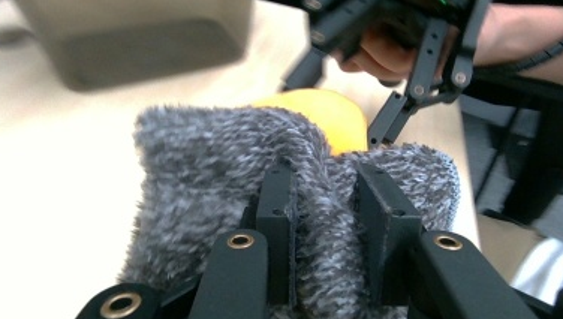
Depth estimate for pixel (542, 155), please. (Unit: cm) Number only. 41.1
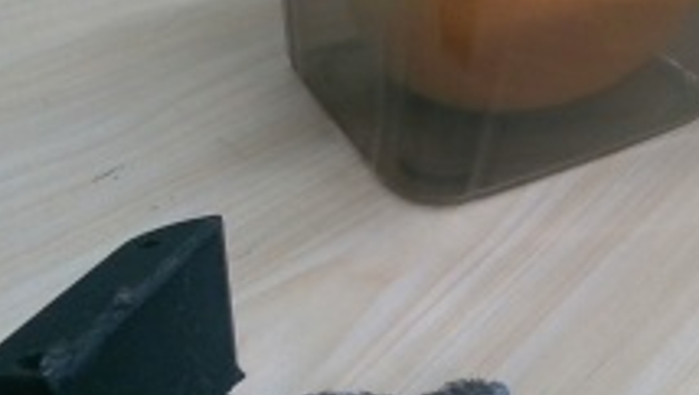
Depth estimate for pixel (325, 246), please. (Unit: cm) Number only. 26.3
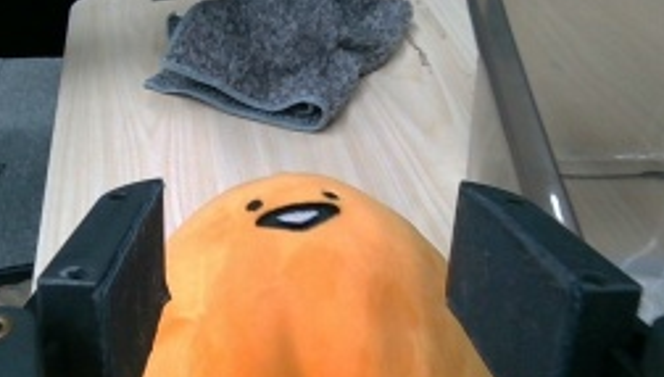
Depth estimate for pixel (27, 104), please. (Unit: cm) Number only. 145.0
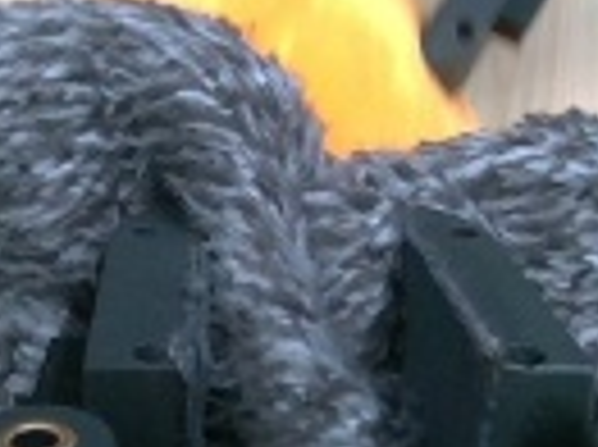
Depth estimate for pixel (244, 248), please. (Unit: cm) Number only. 8.8
